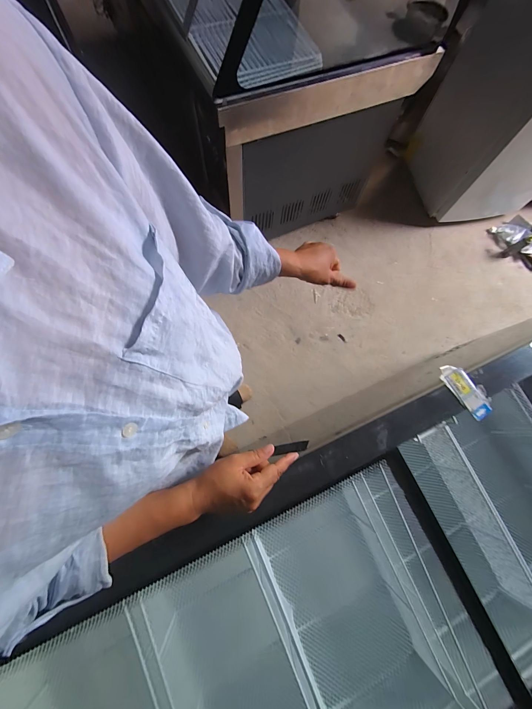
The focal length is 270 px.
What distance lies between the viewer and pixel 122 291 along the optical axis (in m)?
0.19

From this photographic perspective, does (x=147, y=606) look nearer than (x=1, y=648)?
No

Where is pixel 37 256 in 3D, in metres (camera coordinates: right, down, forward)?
(-0.119, -0.051, 0.142)

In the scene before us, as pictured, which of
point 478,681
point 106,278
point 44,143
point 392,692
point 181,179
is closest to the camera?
point 44,143

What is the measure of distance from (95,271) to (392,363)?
55.07 inches

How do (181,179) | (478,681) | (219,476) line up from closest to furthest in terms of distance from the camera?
(181,179)
(219,476)
(478,681)

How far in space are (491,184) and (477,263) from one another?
1.401 ft

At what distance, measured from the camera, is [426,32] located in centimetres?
178.7

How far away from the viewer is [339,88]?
85.8cm

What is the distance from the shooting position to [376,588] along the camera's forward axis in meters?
0.86

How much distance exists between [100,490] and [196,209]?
28.1cm

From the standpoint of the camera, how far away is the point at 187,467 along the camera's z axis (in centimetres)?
39.8

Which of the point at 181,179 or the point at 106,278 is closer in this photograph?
the point at 106,278

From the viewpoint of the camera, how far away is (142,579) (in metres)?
0.40

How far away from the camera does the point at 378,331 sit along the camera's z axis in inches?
55.95

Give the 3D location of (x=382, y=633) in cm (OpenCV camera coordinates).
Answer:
(32.7, 78.2, 76.5)

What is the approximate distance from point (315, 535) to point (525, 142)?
2.13 m

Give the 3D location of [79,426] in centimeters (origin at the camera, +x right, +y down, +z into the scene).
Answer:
(-12.1, 4.7, 17.6)

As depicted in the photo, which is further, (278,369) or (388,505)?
(278,369)

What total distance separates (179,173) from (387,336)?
1.35m

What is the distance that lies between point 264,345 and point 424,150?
152.3cm

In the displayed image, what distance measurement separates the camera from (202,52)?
2.803 ft

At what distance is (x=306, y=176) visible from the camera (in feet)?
3.97
